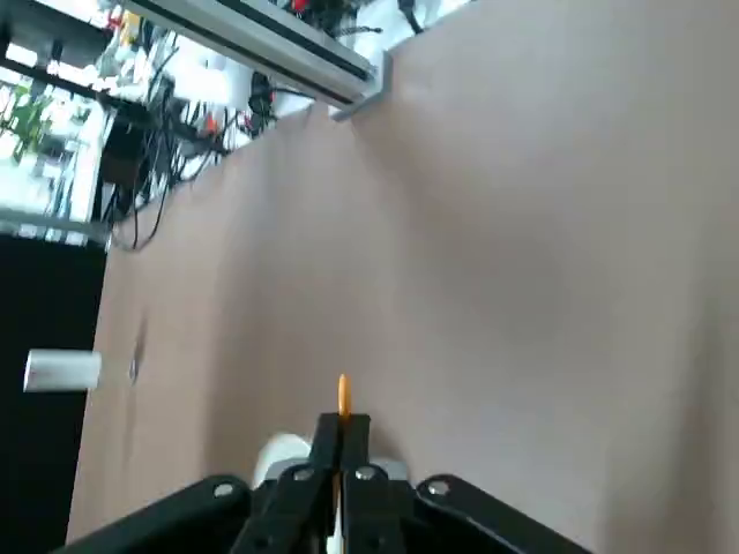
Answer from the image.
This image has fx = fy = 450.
Is pixel (x=625, y=88) at less than 100 millimeters from the camera? (yes/no) No
Quick one: depth of pixel (x=211, y=328)? [millimeters] A rough figure will do. Digits only. 629
how far away is pixel (x=487, y=185) from the camera in this shot
[millimeters] A rough figure will do. Digits only. 303
So how far away from us is pixel (x=231, y=224) in this picture? [millimeters] A rough figure will do. Digits only. 628
